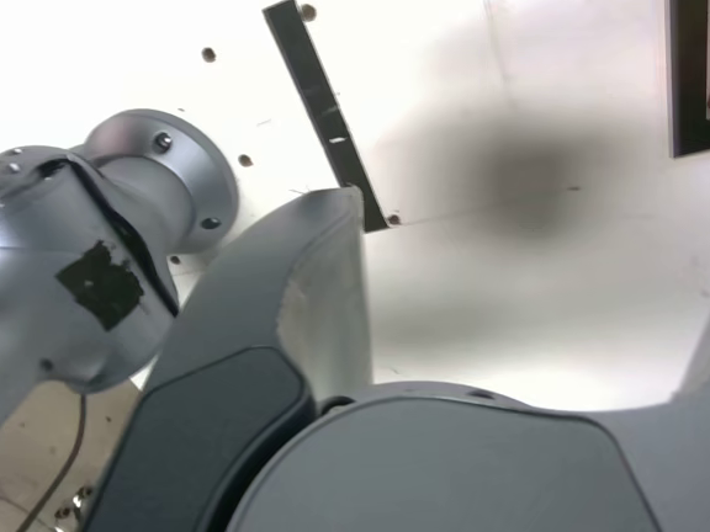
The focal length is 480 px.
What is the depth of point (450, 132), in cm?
27.8
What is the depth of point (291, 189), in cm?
31.6
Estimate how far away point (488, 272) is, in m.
0.330
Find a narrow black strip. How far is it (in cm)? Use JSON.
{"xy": [284, 20], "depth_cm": 25.7}
